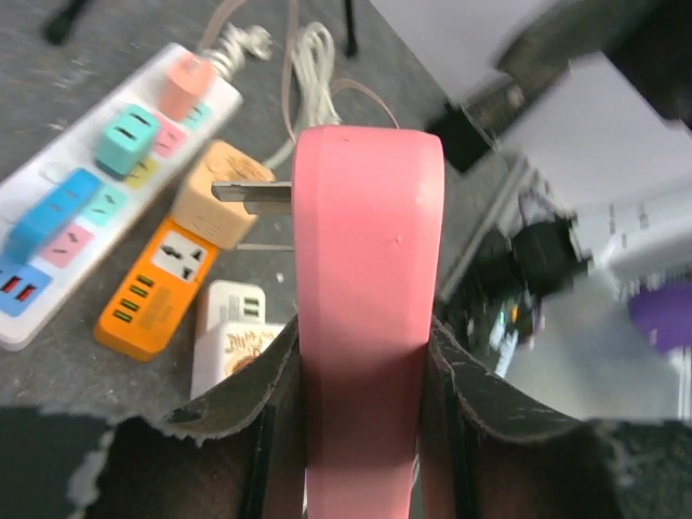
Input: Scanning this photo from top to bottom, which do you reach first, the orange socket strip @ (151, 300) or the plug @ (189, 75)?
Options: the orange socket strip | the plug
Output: the plug
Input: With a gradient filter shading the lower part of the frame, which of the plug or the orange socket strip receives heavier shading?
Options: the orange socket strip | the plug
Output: the orange socket strip
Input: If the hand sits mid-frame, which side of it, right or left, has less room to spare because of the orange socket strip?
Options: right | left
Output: left
